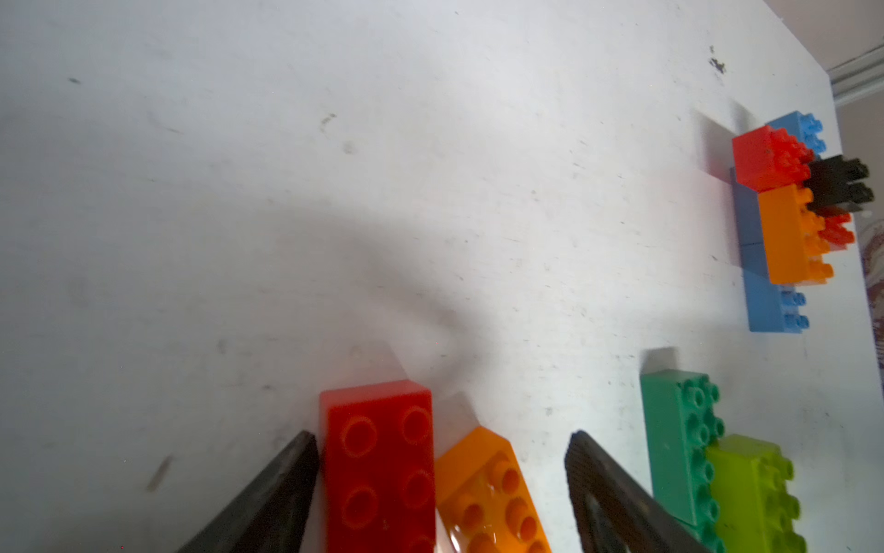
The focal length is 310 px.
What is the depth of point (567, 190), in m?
0.163
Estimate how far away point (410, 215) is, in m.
0.122
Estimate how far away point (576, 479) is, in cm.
9.0
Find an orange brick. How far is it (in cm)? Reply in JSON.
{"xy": [796, 248], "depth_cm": 21.0}
